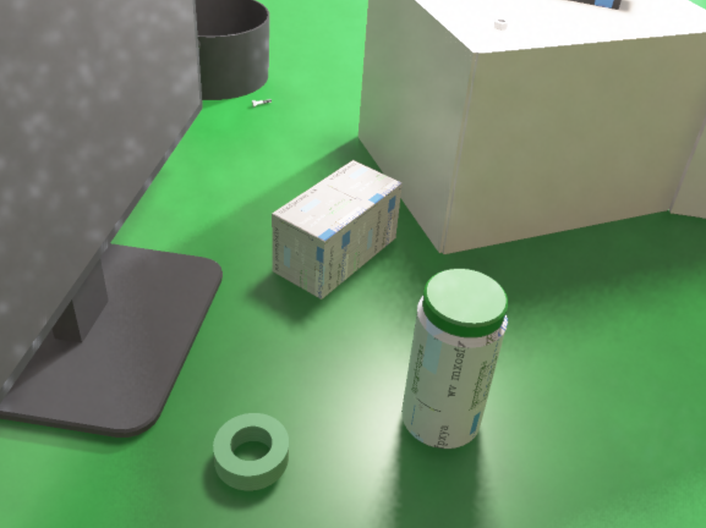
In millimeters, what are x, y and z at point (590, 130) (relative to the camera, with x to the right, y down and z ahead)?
(249, -141, 757)

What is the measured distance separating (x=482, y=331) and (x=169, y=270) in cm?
35.2

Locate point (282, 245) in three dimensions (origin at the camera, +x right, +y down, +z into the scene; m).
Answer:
(-0.070, -0.019, 0.727)

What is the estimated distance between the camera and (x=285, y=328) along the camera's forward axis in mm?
700

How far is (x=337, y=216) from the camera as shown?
2.341ft

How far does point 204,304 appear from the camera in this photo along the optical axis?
0.704m

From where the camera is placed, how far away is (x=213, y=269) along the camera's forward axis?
0.743m

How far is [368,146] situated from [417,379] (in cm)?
44.9

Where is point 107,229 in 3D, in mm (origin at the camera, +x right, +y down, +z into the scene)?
(-213, -31, 646)

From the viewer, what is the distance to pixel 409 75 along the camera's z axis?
788 mm

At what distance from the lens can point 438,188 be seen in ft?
2.530

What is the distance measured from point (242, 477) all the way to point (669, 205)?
0.619 meters

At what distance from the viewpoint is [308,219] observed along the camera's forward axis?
708mm

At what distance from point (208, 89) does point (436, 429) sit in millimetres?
630

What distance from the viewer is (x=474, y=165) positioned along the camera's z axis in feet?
2.400

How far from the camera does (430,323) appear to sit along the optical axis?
1.754 feet

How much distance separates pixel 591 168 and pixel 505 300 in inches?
12.91
